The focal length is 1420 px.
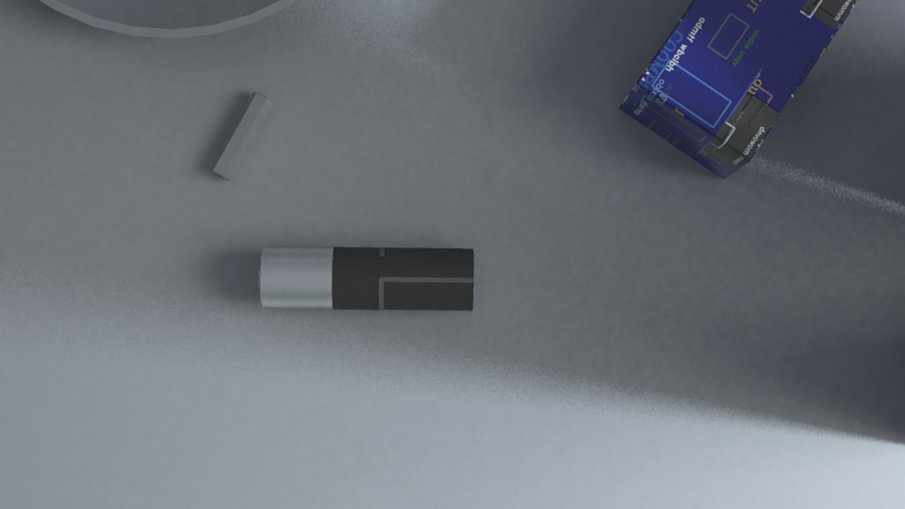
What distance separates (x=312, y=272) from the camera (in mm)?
463

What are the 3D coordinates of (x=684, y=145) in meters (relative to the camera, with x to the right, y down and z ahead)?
(0.079, -0.037, 0.482)

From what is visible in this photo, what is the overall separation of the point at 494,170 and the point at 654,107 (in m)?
0.061

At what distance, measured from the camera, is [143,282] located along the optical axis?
18.98 inches

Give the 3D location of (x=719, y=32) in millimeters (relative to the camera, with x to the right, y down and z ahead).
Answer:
(85, -71, 454)

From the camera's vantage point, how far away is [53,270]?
48.2 centimetres

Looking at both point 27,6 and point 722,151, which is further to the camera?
point 27,6

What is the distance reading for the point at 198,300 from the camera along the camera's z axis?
0.482m

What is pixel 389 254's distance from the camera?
0.467 m

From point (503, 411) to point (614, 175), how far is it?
90mm

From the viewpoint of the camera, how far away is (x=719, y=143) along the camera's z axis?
0.454m

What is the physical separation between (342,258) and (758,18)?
0.155 meters

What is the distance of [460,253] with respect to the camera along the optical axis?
1.537ft

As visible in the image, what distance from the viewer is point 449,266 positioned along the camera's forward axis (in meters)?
0.465

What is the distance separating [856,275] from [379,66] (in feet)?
0.588
